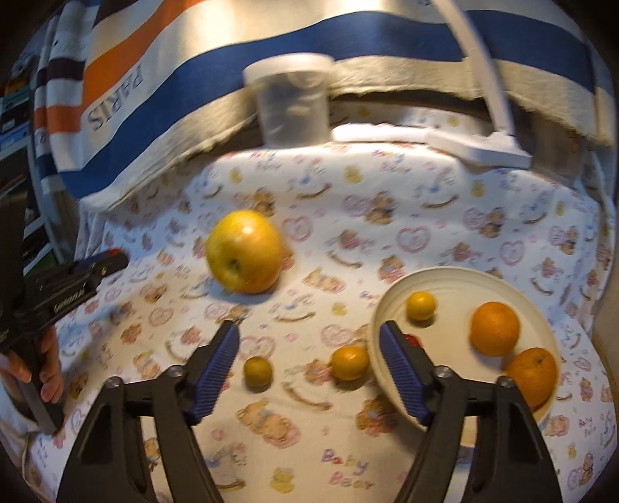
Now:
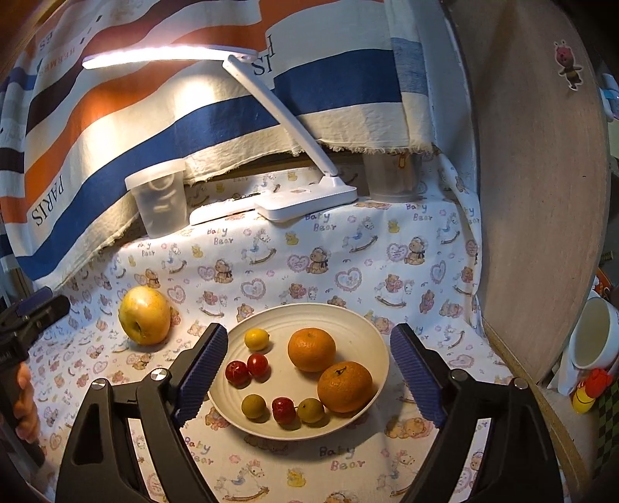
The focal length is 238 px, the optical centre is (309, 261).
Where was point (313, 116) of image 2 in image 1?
[513, 66]
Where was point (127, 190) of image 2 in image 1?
[243, 85]
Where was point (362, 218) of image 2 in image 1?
[541, 190]
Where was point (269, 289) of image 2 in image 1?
[432, 243]
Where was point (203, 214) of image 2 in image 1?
[353, 132]
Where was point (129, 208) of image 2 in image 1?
[242, 108]
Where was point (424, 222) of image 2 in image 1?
[581, 214]
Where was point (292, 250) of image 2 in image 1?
[473, 203]
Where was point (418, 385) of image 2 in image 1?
on the gripper
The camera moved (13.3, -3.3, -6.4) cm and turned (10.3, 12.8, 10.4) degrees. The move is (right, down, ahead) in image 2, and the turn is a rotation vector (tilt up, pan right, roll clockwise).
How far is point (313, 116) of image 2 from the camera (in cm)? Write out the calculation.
Match in image 1: (513, 66)
Lens distortion: too large to triangulate
Depth by eye ≈ 24.4 cm
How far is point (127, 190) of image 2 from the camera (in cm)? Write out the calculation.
Match in image 1: (243, 85)
Lens distortion: too large to triangulate
Depth by eye ≈ 28.9 cm
